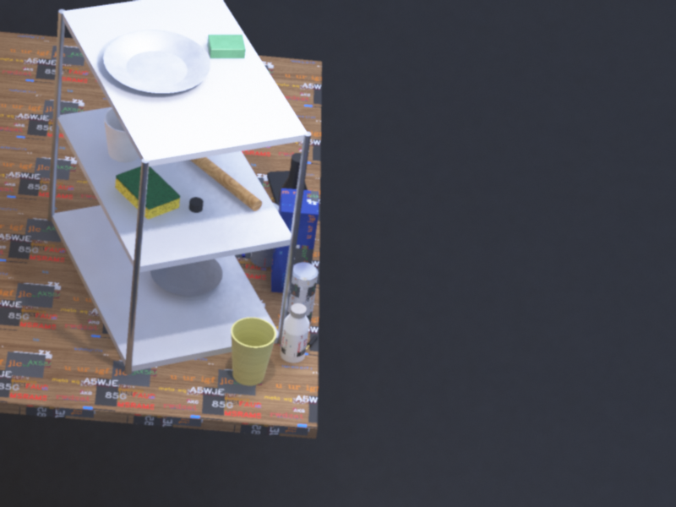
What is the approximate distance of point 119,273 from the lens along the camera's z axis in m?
5.23

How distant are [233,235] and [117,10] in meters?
0.50

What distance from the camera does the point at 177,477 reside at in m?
5.99

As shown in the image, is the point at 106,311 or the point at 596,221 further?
the point at 596,221

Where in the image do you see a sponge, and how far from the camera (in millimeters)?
[155, 192], 4989 millimeters

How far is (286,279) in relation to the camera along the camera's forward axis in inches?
198.29

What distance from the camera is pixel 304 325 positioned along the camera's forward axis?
5.05 m

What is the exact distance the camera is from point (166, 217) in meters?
4.98

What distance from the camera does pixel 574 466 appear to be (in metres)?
6.16

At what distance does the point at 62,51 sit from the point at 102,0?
235.1cm

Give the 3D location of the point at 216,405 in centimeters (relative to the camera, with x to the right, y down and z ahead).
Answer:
(-23.0, 28.8, 498.9)

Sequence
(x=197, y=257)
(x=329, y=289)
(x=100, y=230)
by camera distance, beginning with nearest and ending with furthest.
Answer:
(x=197, y=257) < (x=100, y=230) < (x=329, y=289)

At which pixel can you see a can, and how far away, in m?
(303, 287), 5.108 m

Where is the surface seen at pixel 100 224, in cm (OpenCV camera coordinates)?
(-48.1, -5.9, 533.8)

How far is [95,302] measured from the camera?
16.932 ft

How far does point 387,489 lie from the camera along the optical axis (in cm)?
603.7

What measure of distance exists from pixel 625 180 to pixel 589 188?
11.4 centimetres

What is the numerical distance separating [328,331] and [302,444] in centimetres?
40.6
